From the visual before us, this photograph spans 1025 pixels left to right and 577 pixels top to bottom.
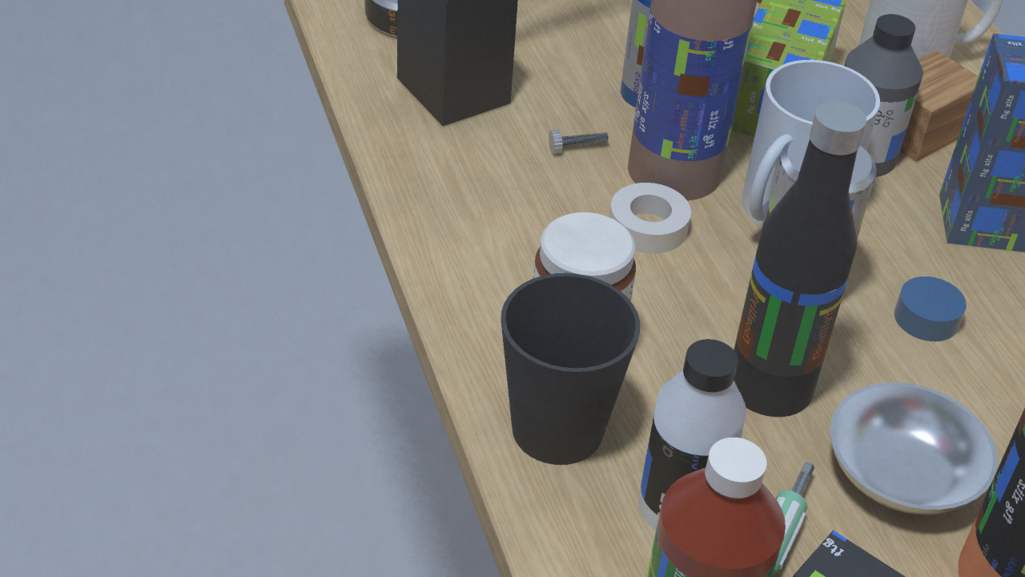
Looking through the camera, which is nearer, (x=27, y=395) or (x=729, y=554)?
(x=729, y=554)

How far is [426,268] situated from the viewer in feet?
3.57

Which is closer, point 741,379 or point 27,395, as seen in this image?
point 741,379

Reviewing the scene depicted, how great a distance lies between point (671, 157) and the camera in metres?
1.14

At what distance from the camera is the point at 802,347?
95.6 cm

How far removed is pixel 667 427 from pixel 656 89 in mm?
333

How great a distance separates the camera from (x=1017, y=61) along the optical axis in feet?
3.46

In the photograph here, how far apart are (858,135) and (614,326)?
196mm

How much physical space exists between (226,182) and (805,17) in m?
1.46

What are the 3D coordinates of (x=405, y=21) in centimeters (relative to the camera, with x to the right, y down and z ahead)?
(-8.7, -21.8, 120.4)

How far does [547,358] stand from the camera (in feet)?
3.21

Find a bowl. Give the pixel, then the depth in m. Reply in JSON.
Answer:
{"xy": [913, 448], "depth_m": 0.983}

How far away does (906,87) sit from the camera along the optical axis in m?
1.14

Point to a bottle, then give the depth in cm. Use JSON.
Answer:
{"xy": [720, 518], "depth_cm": 76.8}

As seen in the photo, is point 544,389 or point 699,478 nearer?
point 699,478

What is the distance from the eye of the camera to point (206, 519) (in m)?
1.99

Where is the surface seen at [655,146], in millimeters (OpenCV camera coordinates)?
(110, -109, 1136)

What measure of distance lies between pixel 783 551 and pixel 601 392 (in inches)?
5.78

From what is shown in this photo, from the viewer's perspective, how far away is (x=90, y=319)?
224.9cm
